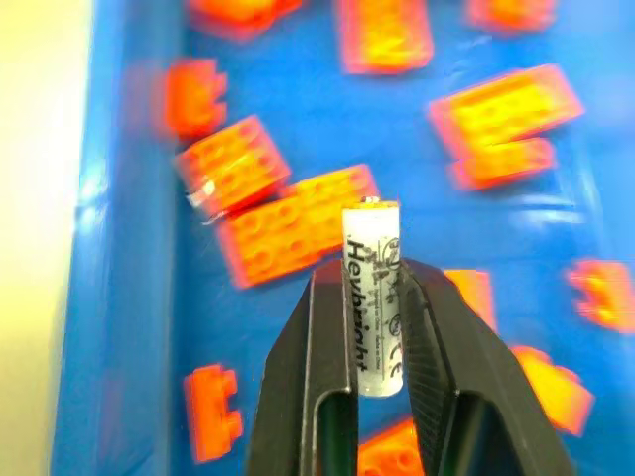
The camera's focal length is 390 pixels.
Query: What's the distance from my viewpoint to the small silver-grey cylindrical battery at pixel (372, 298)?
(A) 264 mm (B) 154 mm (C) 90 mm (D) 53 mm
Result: C
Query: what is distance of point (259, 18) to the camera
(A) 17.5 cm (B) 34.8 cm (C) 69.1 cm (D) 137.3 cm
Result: A
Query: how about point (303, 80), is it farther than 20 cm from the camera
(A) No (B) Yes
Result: A
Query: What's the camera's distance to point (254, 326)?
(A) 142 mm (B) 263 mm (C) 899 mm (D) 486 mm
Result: A
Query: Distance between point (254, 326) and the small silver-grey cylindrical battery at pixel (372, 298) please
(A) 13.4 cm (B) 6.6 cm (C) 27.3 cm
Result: B
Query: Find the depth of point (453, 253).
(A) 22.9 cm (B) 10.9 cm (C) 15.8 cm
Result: C
